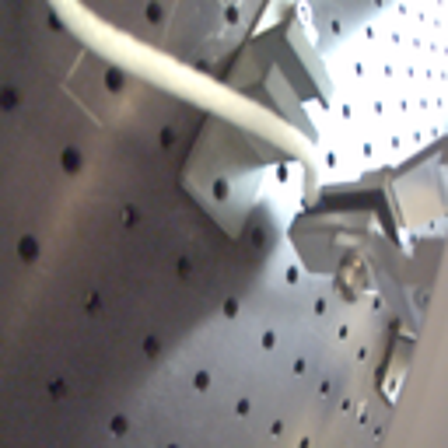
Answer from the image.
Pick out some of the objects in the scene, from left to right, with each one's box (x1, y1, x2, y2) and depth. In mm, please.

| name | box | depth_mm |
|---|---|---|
| gray metal bracket | [182, 4, 332, 238] | 113 |
| gray metal bracket | [378, 322, 416, 406] | 218 |

